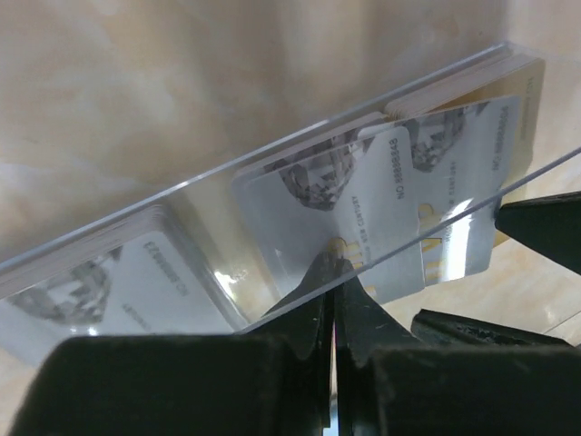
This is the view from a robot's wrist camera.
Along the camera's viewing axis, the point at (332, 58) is 4.7 in out.
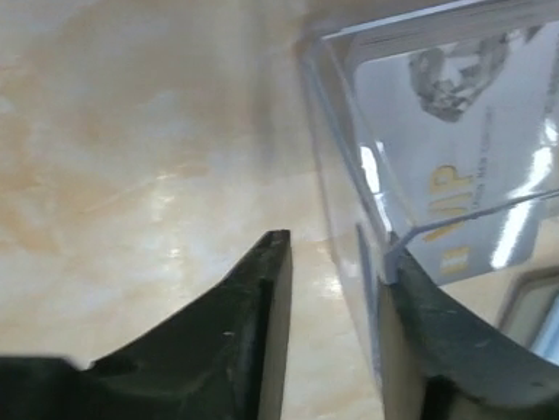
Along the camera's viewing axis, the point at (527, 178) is 6.3 in out.
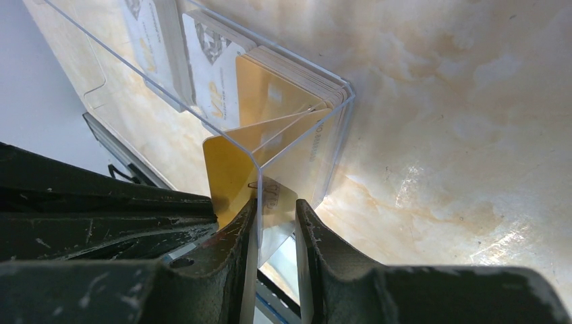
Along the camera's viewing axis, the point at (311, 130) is 4.9 in out.
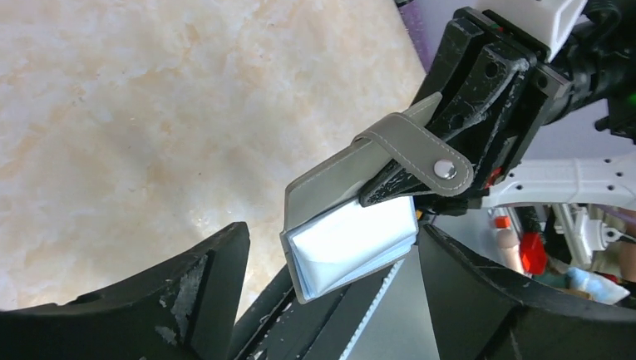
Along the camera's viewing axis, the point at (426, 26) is 29.4 in out.
